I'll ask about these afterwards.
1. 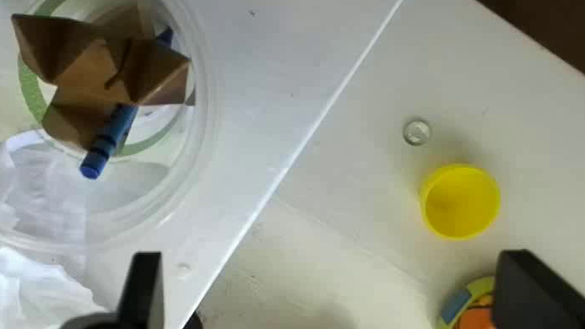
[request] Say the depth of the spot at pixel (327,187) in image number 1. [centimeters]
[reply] Its depth is about 53.4 centimetres.
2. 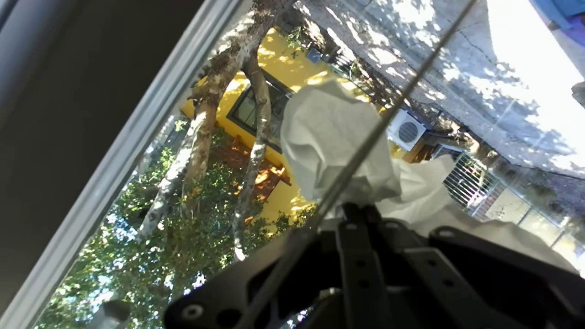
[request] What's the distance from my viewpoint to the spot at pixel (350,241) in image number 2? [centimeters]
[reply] 11.4 centimetres, roughly.
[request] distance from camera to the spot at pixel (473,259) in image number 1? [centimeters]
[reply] 55.6 centimetres, roughly.
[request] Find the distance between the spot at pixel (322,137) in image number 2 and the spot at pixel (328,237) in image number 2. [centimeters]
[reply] 4.5 centimetres
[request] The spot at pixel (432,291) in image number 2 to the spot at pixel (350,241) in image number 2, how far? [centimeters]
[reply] Roughly 3.3 centimetres.
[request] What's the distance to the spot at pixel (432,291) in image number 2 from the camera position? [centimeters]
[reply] About 8.6 centimetres.
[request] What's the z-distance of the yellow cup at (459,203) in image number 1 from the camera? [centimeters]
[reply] 53.6 centimetres.
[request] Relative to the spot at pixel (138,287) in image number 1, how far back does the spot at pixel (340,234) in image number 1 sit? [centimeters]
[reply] About 41.2 centimetres further away.
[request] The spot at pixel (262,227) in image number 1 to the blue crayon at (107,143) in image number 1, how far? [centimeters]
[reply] I get 31.6 centimetres.
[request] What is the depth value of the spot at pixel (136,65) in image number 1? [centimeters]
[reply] I'd say 22.3 centimetres.
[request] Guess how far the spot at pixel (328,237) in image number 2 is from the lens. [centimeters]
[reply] Somewhere near 12.7 centimetres.
